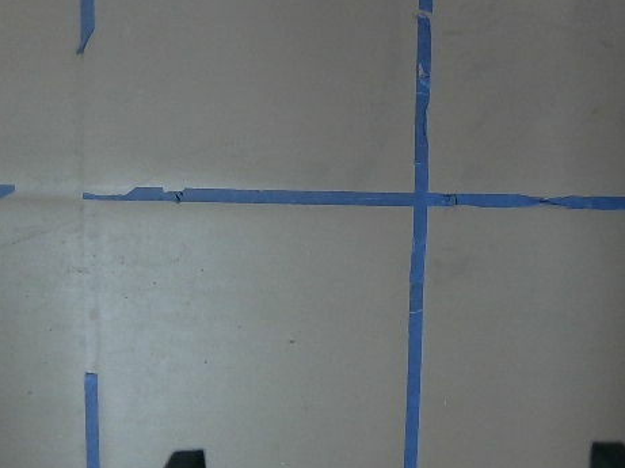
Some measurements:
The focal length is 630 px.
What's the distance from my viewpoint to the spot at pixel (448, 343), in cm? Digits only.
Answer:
47.2
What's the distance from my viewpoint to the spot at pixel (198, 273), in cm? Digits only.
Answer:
47.9
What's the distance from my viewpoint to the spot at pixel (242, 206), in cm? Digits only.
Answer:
47.2
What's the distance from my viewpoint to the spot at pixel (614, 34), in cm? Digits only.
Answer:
44.1
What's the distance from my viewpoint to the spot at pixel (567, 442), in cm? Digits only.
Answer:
47.5
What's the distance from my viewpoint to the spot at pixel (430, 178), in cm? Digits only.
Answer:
46.0
